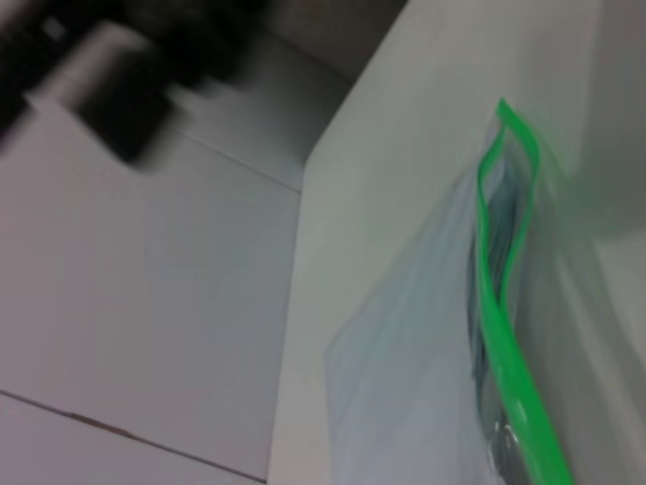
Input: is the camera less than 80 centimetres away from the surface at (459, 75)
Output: Yes.
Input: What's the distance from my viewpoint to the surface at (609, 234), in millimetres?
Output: The distance between the lens and the surface at (609, 234) is 259 millimetres.
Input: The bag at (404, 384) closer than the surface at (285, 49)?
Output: Yes.
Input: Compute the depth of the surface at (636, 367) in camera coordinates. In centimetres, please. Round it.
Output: In this image, the depth of the surface at (636, 367) is roughly 22 centimetres.
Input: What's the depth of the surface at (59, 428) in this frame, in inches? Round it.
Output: Along the camera's viewing axis, the surface at (59, 428) is 17 inches out.
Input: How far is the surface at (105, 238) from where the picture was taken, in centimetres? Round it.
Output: The z-distance from the camera to the surface at (105, 238) is 58 centimetres.
